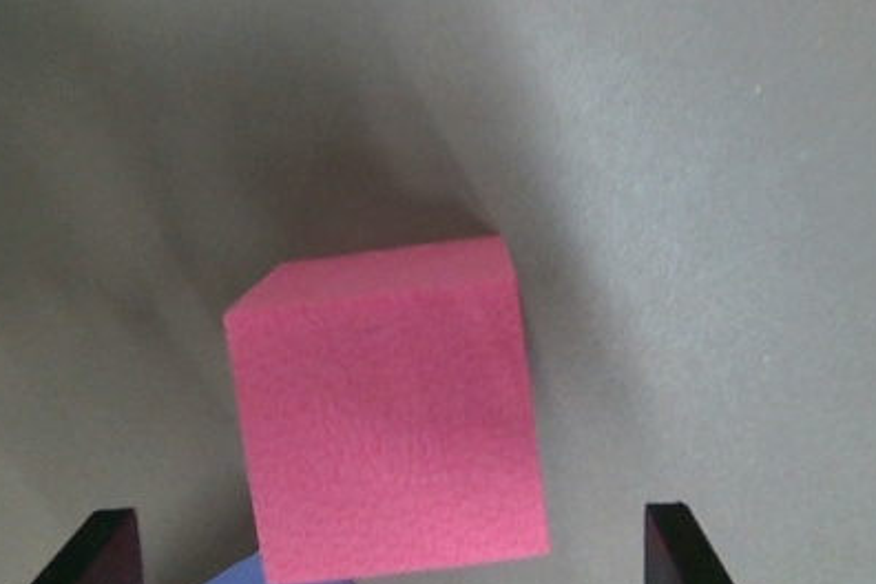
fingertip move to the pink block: Left by 0cm, then up by 3cm, then forward by 1cm
